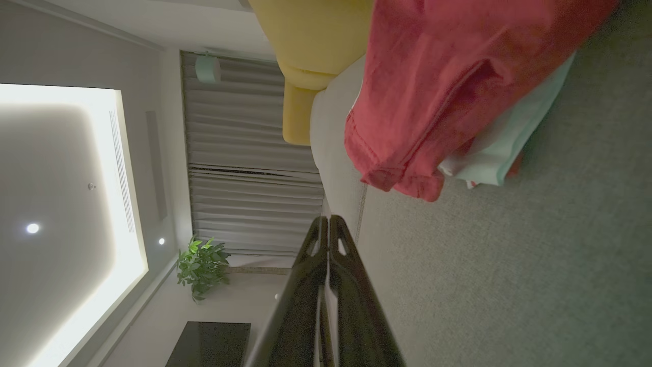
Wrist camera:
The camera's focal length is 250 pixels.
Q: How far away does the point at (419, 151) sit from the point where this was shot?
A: 13.4 cm.
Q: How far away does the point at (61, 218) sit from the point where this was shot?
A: 204.3 cm.
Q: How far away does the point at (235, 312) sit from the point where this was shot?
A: 304.0 cm.
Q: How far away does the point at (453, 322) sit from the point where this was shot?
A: 17.2 cm.
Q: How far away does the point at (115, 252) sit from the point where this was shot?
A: 274.0 cm.
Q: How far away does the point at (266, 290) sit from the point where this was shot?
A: 345.4 cm.
